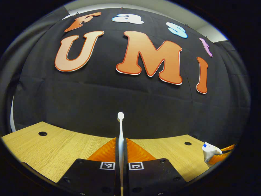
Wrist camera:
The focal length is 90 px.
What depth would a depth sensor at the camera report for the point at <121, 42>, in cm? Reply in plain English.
That's 38.9 cm.
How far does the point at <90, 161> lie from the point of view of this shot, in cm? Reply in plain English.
Around 5.5 cm.
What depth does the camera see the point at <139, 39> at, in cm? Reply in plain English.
39.6 cm from the camera.
